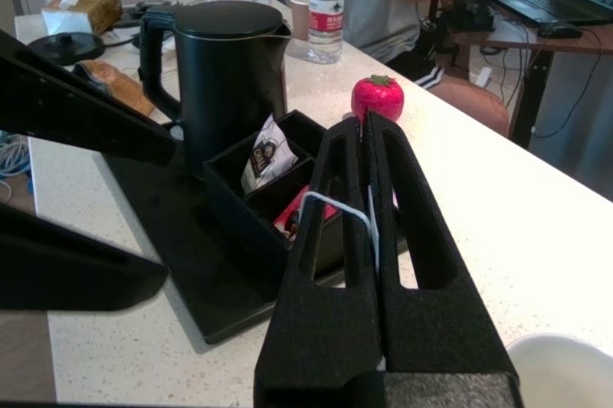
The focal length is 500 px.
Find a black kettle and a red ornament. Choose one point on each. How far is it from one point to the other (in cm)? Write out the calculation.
Black kettle: at (233, 34), depth ≈ 50.3 cm
Red ornament: at (376, 93), depth ≈ 68.9 cm
Gap in the image plane ≈ 17.1 cm
Depth gap = 68.9 - 50.3 = 18.6 cm
Total distance = √(gap in the image plane² + depth gap²) = √(17.1² + 18.6²) = 25.3 cm
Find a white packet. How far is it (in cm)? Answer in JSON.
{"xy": [270, 158], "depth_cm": 50.5}
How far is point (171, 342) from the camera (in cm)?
40.7
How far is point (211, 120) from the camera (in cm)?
55.1
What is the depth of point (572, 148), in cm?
178.0
